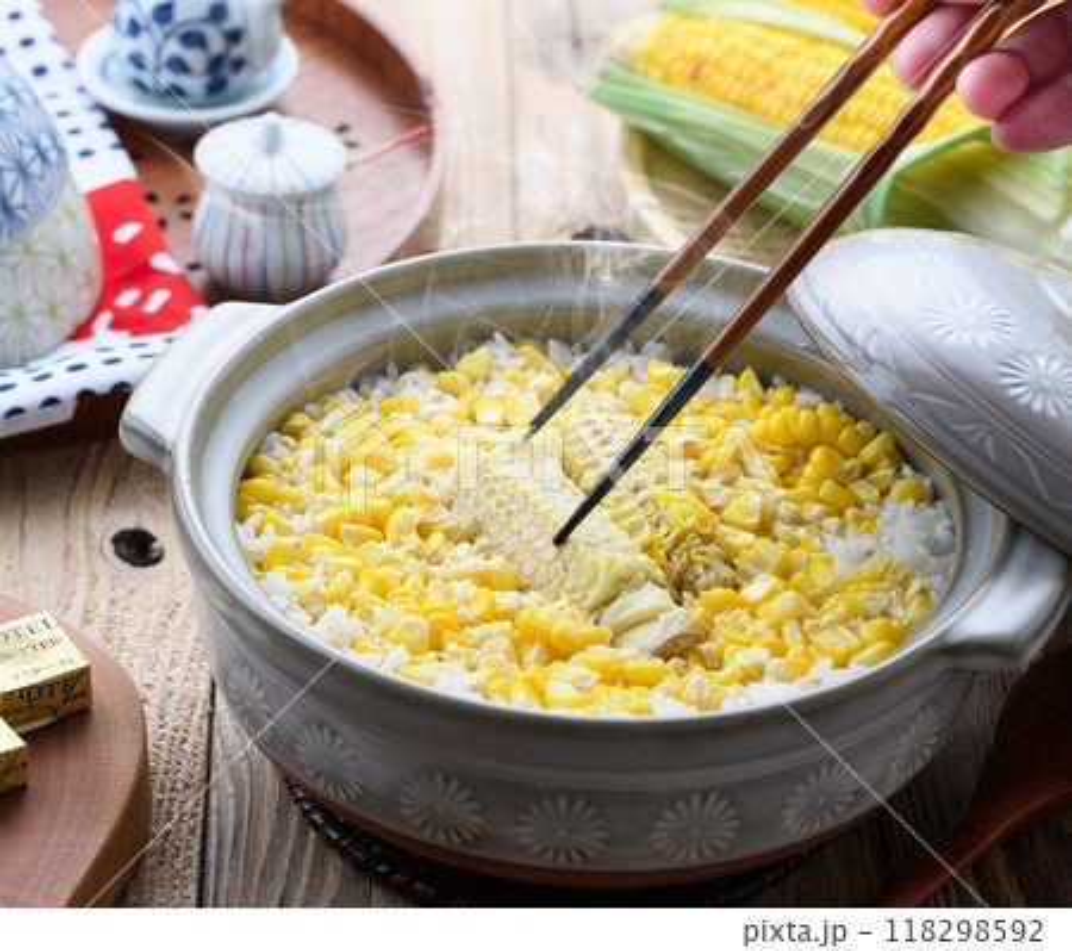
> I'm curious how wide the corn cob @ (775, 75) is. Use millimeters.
~52 mm
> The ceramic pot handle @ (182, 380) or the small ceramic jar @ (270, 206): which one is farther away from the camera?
the small ceramic jar
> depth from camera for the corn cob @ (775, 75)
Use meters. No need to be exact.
~0.90 m
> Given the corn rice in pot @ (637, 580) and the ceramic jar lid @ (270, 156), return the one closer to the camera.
the corn rice in pot
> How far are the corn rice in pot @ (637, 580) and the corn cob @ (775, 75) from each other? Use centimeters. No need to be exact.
~32 cm
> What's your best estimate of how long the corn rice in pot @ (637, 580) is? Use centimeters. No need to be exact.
~22 cm
